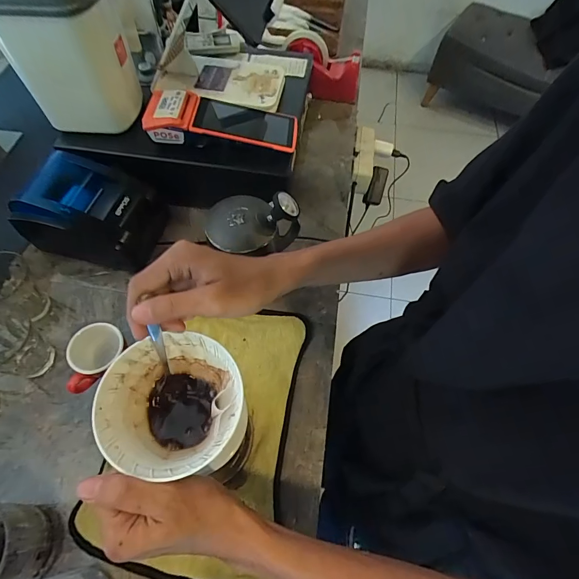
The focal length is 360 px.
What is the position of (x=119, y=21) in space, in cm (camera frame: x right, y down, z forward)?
(-23.5, -37.1, 50.1)

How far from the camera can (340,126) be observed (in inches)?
30.05

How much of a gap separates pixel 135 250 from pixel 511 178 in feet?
1.621

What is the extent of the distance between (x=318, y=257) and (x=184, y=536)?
236 mm

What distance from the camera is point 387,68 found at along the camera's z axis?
8.092 feet

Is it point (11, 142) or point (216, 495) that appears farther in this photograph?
point (11, 142)

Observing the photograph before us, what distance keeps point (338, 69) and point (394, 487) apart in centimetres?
77.9

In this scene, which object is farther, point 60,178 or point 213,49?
point 213,49

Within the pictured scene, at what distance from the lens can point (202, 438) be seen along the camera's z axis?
11.80 inches

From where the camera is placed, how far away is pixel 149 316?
268mm

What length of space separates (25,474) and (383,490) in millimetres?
406

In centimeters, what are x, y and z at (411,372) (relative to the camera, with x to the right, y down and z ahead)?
(11.0, 7.5, 32.6)

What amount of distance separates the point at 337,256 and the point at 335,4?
95.6 centimetres

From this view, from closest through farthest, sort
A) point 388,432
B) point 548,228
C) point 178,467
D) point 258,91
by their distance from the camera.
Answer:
point 548,228 < point 178,467 < point 388,432 < point 258,91

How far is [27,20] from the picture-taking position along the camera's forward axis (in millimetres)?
403

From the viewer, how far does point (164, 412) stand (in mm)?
321

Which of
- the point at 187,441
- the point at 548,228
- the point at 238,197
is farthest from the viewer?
the point at 238,197

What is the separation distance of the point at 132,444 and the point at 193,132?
1.363 ft

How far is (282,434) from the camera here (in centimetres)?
44.3

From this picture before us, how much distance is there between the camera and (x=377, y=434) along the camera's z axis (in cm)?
40.3

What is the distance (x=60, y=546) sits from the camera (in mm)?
387

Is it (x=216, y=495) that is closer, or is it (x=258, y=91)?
(x=216, y=495)

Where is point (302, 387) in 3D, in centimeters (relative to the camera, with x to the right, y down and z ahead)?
(1.7, 13.0, 47.6)
